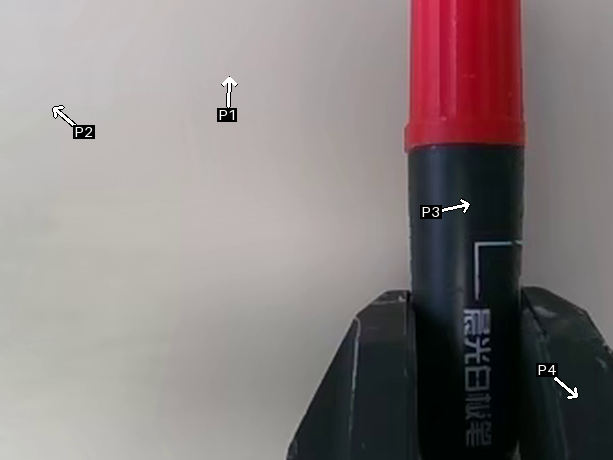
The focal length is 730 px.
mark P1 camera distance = 15cm
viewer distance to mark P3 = 11cm
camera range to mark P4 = 9cm
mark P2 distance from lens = 15cm
